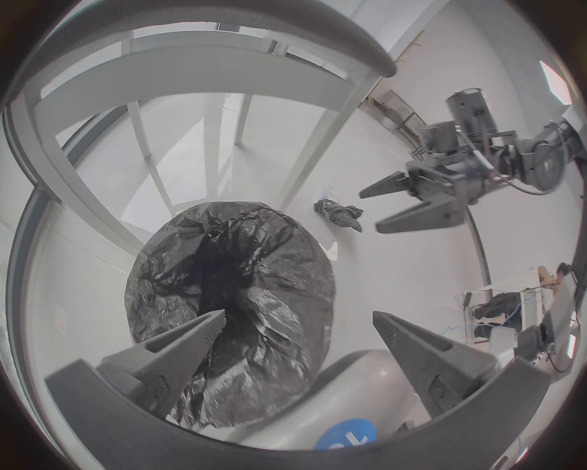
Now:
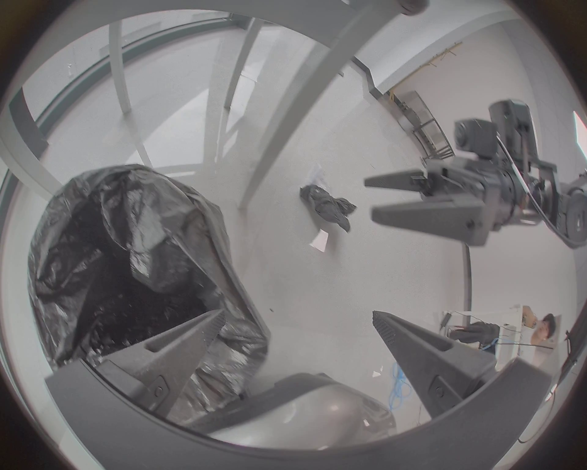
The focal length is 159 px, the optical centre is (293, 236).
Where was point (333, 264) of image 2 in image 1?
[353, 262]
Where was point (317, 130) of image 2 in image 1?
hidden
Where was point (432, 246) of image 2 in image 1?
[439, 232]
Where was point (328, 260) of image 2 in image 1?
[349, 260]
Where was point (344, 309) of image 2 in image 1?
[371, 300]
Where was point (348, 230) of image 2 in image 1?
[360, 231]
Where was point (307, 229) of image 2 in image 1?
[326, 237]
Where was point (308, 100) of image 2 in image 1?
[325, 143]
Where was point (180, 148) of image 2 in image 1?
[207, 185]
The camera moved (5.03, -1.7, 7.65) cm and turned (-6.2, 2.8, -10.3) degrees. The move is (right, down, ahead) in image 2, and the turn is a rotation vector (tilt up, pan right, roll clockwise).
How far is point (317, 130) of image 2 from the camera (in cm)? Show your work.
Same point in image 1: hidden, so can't triangulate
Estimated depth ≈ 59.0 cm
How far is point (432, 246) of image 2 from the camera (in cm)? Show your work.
Same point in image 1: (439, 232)
Lens distortion: too large to triangulate
Estimated depth ≈ 100.4 cm
